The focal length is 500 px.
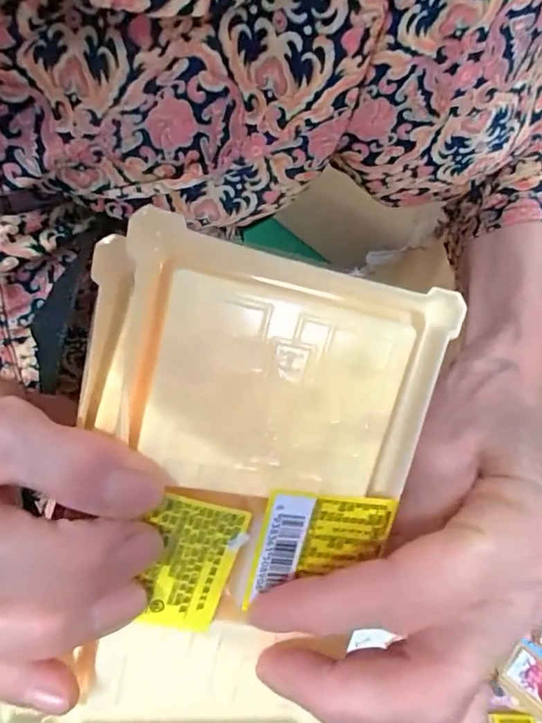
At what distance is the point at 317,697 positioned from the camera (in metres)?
0.119

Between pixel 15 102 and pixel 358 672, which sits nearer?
pixel 358 672

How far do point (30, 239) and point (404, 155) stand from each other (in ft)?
0.577

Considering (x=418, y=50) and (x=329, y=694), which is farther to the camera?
(x=418, y=50)

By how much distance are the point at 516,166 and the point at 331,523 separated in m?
0.220

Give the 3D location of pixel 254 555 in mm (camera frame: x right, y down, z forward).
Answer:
(-4, 51, 129)

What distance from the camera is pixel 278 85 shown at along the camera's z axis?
0.182 meters

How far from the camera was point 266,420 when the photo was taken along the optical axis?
0.396 feet

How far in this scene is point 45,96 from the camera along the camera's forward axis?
0.604 ft

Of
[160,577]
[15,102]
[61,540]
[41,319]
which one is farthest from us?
[41,319]

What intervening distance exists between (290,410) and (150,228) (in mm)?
51

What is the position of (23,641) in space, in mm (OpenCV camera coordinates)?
(-53, 60, 105)

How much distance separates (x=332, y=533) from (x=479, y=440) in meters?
0.050

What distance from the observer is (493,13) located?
0.555 feet

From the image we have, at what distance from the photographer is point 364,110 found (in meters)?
0.196

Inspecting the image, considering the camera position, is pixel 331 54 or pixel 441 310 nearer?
pixel 441 310

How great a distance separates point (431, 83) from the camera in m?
0.189

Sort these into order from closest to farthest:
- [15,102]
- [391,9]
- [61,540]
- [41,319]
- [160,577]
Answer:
[61,540]
[160,577]
[391,9]
[15,102]
[41,319]

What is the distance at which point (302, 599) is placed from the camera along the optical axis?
121 mm

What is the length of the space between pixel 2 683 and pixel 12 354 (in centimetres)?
18.7

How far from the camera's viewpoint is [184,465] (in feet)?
0.393

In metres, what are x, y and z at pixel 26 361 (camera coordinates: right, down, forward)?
(-0.129, 0.001, 0.271)

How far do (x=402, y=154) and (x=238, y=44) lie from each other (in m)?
0.083
